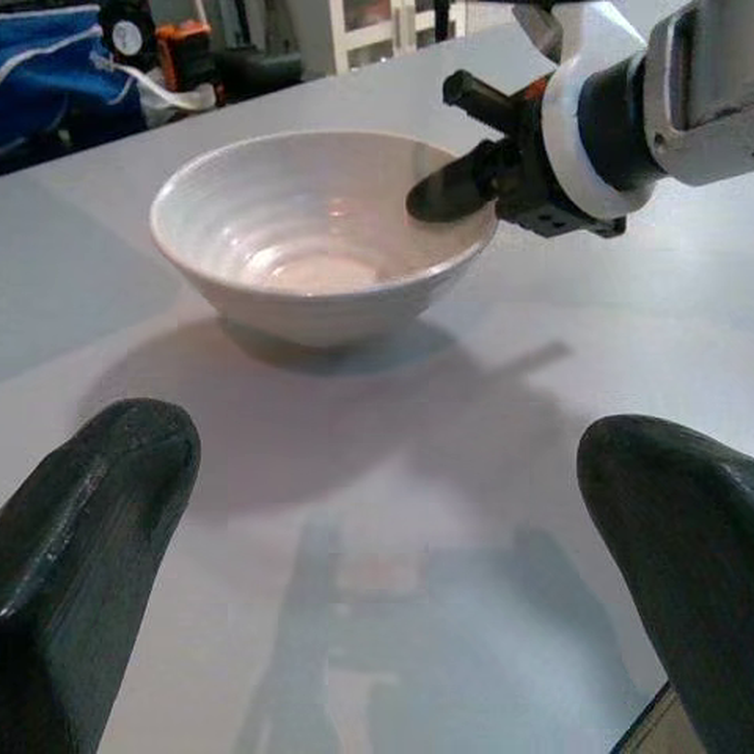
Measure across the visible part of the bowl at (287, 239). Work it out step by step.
Physical size ≈ 15.0 cm
Opposite edges: (154, 239), (490, 239)
Apparent size = 490 − 154 = 336 px
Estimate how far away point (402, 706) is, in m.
0.191
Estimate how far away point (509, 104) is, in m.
0.266
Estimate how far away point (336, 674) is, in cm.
20.0
